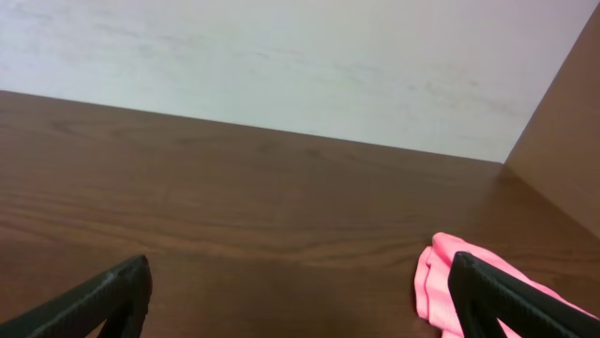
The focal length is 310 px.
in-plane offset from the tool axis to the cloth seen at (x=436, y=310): right 12.9 centimeters, then down 16.6 centimeters
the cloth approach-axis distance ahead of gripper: 13.0 centimeters
